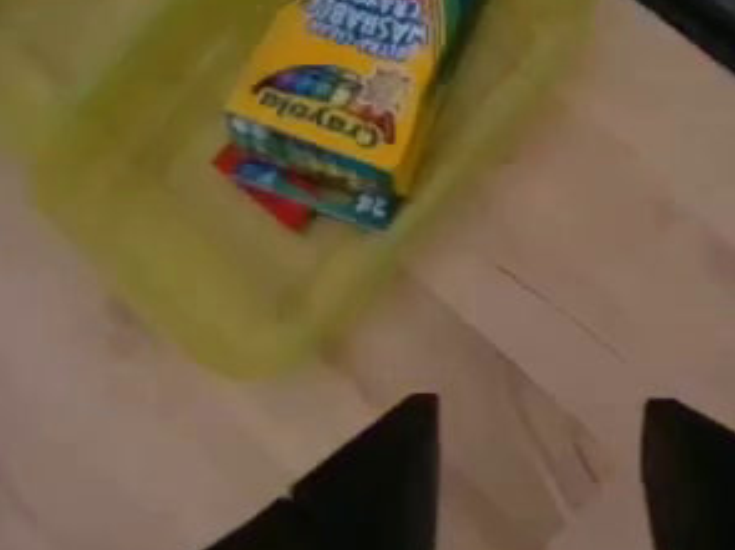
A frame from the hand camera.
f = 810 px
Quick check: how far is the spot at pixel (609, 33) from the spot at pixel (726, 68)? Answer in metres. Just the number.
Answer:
0.050
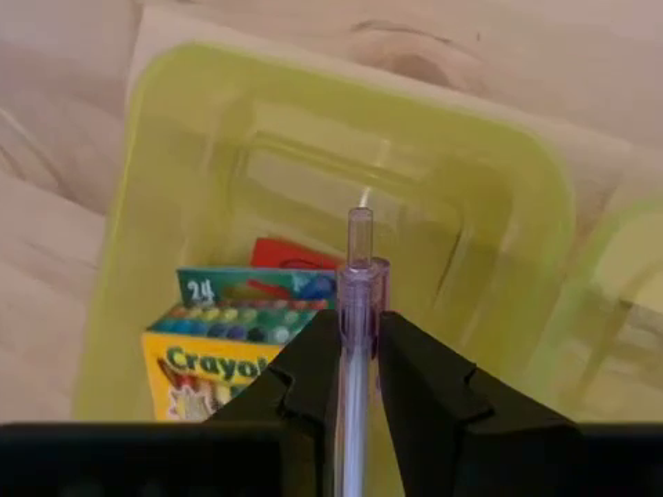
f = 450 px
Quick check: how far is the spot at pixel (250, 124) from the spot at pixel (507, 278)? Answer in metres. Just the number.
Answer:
0.112
